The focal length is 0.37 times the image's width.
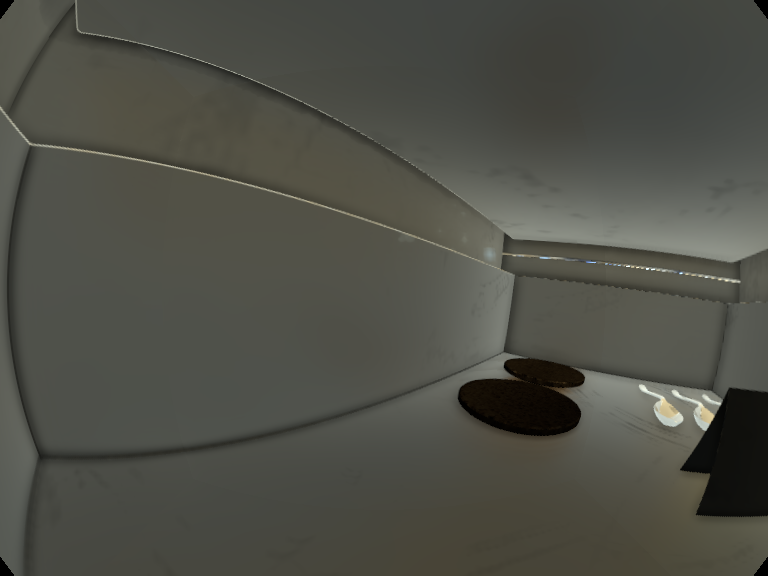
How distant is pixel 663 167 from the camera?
0.09m

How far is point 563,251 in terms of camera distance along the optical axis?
341 mm

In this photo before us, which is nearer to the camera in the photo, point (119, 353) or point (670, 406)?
point (119, 353)

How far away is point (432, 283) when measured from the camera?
20.9 cm

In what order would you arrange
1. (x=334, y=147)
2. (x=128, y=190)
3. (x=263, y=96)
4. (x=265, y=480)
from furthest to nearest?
(x=334, y=147) → (x=263, y=96) → (x=265, y=480) → (x=128, y=190)

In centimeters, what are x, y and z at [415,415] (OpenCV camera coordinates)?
(2.0, 8.0, 16.5)

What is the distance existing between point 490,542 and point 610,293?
35.0 cm

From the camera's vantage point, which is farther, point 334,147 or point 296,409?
point 334,147

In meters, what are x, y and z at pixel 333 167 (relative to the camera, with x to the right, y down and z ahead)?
(-0.031, -0.074, 0.161)

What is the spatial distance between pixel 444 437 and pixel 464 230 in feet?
0.73

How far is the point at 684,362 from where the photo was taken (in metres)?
0.20

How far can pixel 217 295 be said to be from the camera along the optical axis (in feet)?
0.32

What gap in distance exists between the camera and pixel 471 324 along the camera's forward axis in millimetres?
275

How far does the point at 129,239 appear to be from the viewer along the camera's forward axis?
6.8 centimetres

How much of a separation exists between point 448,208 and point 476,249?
0.271ft

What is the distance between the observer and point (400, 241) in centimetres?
17.5

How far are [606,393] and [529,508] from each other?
0.21 metres

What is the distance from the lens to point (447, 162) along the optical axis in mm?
180

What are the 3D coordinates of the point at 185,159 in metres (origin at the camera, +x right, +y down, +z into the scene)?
(-0.090, -0.058, 0.097)

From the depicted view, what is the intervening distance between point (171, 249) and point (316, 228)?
0.07 metres

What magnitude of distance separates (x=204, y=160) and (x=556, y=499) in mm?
218

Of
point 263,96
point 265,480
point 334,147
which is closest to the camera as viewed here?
point 265,480
